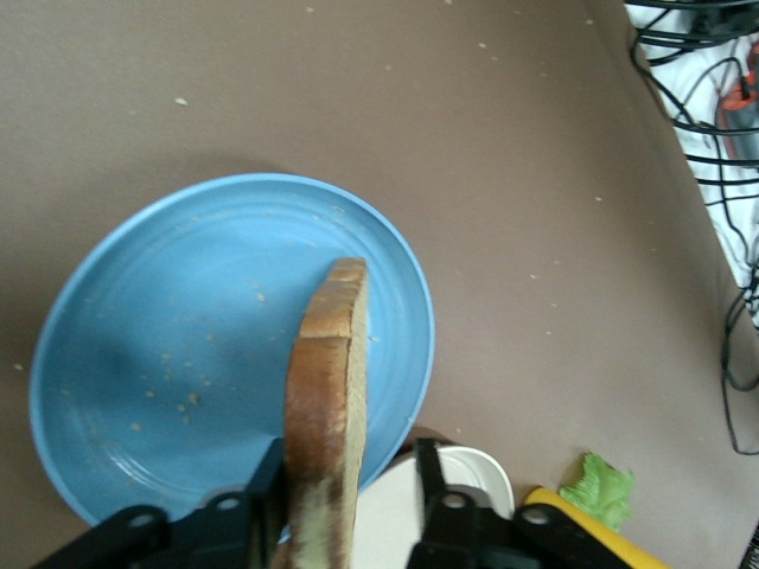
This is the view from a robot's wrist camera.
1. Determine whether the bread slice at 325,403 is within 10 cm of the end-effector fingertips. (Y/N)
Y.
